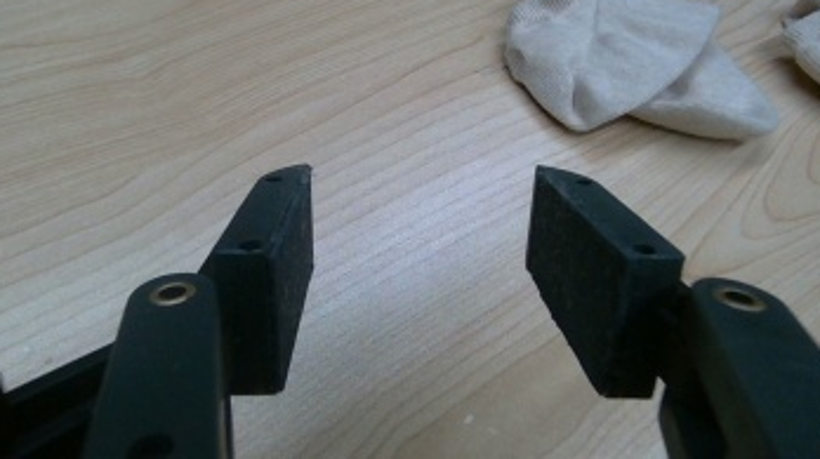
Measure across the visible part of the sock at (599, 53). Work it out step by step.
Real size ≈ 11.0 cm
Opposite edges: (507, 26), (769, 105)
Size in pixels = √((769 - 507)² + (105 - 26)²) = 274 px
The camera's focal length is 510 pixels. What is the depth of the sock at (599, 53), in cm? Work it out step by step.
Distance = focal length · real size / size in pixels = 510 · 11.0 / 274 = 20.5 cm
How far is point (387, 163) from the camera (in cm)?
19.0
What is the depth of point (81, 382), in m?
0.065
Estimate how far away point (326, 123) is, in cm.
20.0
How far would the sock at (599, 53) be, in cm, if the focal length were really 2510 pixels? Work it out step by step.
Distance = focal length · real size / size in pixels = 2510 · 11.0 / 274 = 100.8 cm
